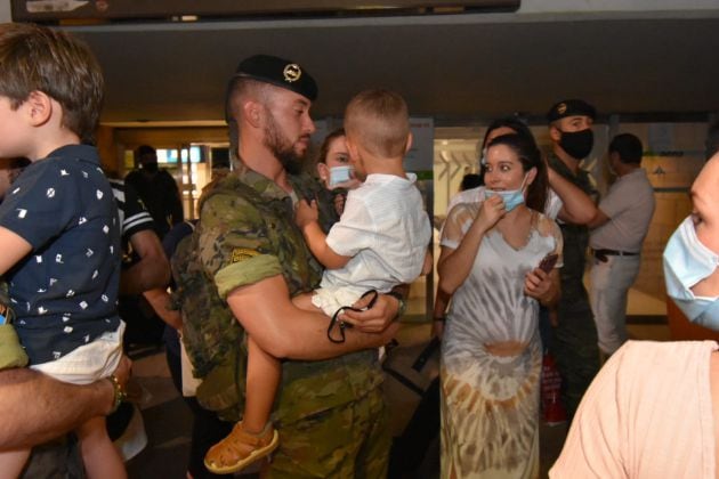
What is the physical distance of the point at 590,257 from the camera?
591cm

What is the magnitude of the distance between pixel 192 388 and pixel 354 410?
39.6 inches

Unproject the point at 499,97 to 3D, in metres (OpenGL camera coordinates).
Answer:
(1.21, 1.23, -4.80)

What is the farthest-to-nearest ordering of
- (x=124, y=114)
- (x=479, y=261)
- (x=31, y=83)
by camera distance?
(x=124, y=114) > (x=479, y=261) > (x=31, y=83)

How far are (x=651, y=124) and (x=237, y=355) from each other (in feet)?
19.2

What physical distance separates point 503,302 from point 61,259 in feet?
5.17

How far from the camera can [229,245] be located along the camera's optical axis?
57.3 inches

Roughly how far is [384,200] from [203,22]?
6.33ft

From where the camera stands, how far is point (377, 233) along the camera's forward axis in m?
1.64

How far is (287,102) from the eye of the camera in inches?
67.6

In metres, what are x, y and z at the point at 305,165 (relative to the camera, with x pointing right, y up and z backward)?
(-0.21, 0.28, -2.10)

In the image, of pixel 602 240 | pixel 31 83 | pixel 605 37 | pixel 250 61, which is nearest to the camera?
pixel 31 83

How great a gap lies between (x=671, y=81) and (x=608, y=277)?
1.56 m

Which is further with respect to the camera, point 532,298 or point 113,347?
point 532,298

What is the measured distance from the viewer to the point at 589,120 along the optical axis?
120 inches

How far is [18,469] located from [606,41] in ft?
11.2

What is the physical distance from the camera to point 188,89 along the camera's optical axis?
14.3 feet

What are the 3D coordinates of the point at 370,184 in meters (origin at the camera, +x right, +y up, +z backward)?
(0.03, 0.17, -1.72)

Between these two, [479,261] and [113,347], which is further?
[479,261]

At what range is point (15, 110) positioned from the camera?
3.82ft

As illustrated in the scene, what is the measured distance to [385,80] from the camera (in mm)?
4074

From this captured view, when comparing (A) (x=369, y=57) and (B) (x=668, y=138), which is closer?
(A) (x=369, y=57)

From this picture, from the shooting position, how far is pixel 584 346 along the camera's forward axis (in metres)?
3.18
